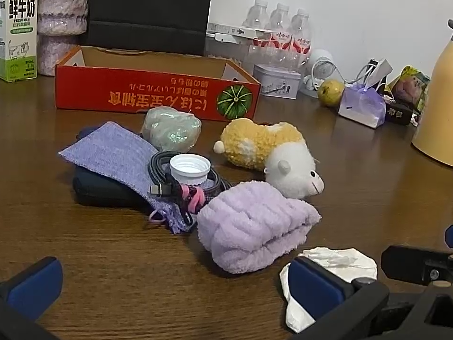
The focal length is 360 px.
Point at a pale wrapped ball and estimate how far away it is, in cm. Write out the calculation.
Pixel: (171, 127)
Endpoints: (143, 122), (197, 139)
Span in the image = √((197 − 143)² + (139 − 122)²) = 57 px
Real span ≈ 6.5 cm
Distance from the camera = focal length × real span / span in the image = 360 × 6.5 / 57 = 41.1 cm
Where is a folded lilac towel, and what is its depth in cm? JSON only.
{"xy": [254, 226], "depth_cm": 24.2}
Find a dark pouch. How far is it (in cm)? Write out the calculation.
Pixel: (102, 188)
Endpoints: (72, 181), (139, 209)
Span in the image = √((139 − 72)² + (209 − 181)²) = 73 px
Real span ≈ 6.6 cm
Distance from the camera = focal length × real span / span in the image = 360 × 6.6 / 73 = 32.5 cm
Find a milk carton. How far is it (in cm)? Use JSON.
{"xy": [16, 32], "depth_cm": 63.0}
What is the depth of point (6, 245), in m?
0.254
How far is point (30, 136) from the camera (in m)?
0.439
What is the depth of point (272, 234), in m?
0.249
